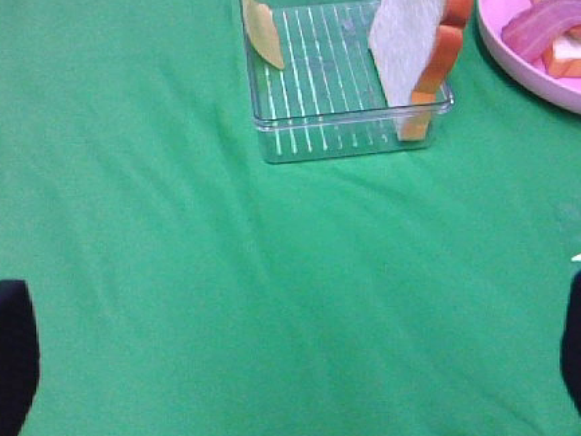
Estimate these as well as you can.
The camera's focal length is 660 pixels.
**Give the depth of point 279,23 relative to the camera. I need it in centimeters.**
54.6 cm, roughly.

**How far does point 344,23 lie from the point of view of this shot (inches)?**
Somewhere near 21.5 in.

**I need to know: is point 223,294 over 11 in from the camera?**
Yes.

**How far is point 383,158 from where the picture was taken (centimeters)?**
Roughly 46.4 cm from the viewpoint.

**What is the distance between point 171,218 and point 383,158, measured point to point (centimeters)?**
Close to 15.2 cm.

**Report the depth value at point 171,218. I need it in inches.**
Approximately 17.2 in.

